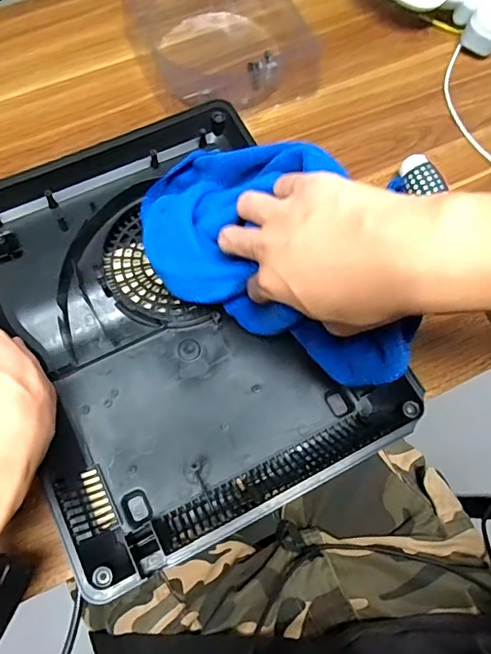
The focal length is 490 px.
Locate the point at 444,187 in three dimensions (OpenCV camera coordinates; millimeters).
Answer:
(187, -131, 477)

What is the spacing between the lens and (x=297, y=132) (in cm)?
54.4

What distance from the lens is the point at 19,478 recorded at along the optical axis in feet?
0.89

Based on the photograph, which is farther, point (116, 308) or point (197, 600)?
point (197, 600)

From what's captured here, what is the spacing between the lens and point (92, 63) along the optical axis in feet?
1.83

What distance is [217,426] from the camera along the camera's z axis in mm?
383

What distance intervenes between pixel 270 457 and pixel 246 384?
61mm

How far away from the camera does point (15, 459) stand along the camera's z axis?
0.28m

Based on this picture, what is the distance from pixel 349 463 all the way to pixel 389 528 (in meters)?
0.25

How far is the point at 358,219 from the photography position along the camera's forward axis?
10.13 inches

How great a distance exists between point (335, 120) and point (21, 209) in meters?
0.34

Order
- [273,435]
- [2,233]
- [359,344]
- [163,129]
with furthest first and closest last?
[163,129]
[2,233]
[273,435]
[359,344]

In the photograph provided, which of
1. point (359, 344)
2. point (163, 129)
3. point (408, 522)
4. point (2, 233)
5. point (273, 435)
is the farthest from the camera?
point (408, 522)

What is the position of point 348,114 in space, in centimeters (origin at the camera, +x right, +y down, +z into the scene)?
(11.3, -23.3, 55.3)

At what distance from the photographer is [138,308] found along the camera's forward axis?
42.1 centimetres

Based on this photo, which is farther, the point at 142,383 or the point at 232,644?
the point at 232,644

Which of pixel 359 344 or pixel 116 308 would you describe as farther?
pixel 116 308

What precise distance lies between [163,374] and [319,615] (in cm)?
32.1

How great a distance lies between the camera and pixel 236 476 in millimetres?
369

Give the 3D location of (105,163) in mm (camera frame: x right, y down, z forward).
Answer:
(-134, -155, 466)

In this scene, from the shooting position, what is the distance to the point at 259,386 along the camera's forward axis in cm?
39.9

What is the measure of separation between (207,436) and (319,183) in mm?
206

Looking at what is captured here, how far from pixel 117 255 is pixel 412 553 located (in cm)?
43.1
